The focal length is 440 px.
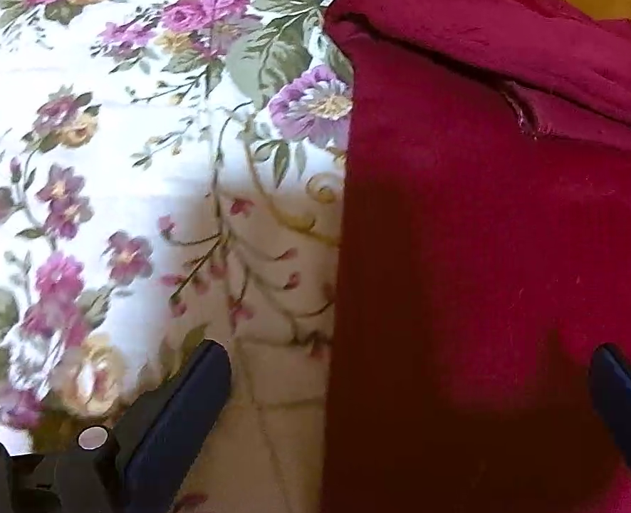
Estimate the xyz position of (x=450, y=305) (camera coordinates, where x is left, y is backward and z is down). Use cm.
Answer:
(-4.2, -13.5, 1.6)

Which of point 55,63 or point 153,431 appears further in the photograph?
point 55,63

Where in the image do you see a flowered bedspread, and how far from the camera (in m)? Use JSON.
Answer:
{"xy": [53, 106], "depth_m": 0.161}

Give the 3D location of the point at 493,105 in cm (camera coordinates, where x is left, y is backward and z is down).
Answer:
(-8.7, -19.7, -7.6)

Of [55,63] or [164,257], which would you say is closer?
[164,257]

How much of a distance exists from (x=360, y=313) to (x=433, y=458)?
48 mm

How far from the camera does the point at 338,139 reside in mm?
185

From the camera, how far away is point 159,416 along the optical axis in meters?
0.08

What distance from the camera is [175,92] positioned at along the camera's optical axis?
0.18 metres

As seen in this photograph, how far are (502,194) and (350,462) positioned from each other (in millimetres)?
119

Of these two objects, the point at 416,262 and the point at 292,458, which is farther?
the point at 416,262

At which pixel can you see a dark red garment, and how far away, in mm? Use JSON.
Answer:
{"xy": [553, 213], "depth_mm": 164}

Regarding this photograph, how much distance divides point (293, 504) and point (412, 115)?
0.16m

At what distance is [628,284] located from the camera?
0.485 feet

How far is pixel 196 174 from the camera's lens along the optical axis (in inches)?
6.24

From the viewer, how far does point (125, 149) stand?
0.517ft

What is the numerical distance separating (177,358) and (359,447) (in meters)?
0.06

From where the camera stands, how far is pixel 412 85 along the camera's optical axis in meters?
0.19

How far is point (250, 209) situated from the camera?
0.15 meters
